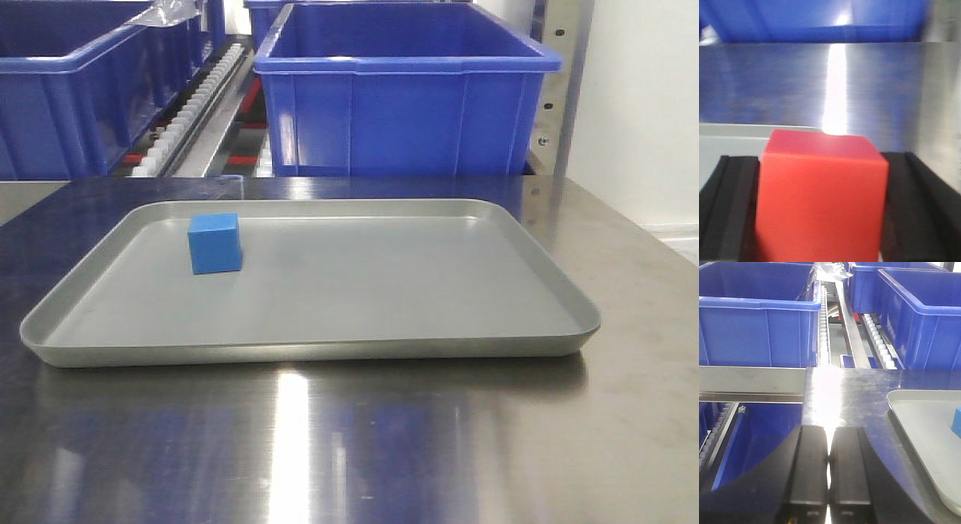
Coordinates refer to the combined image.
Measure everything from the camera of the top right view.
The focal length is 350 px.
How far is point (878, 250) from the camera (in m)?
0.07
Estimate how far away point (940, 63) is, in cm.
45.5
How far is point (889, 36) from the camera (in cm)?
48.2
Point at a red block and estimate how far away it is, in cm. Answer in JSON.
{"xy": [821, 197], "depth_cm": 9.5}
